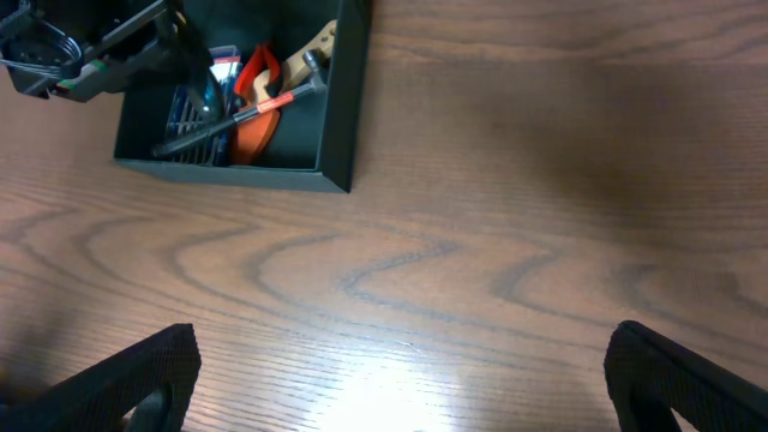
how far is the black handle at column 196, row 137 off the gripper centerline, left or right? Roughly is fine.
From here, 17 centimeters to the left.

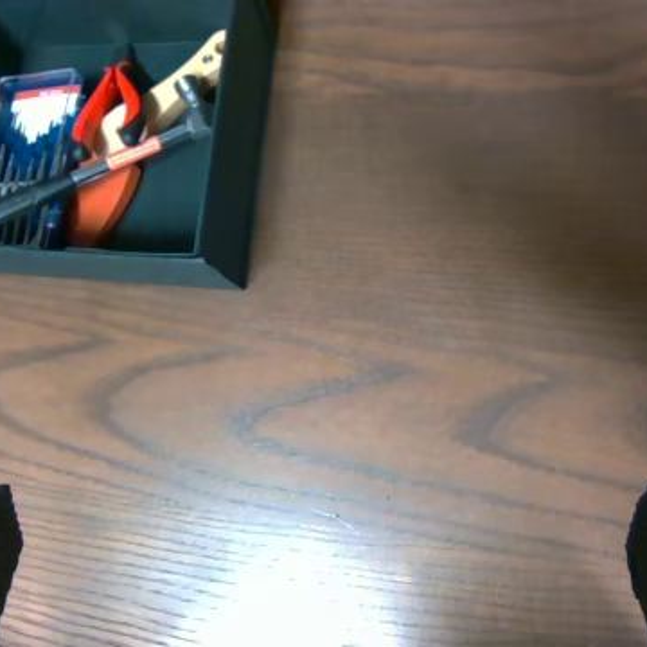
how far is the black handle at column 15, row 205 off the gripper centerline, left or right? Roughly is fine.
From here, 17 centimeters to the left.

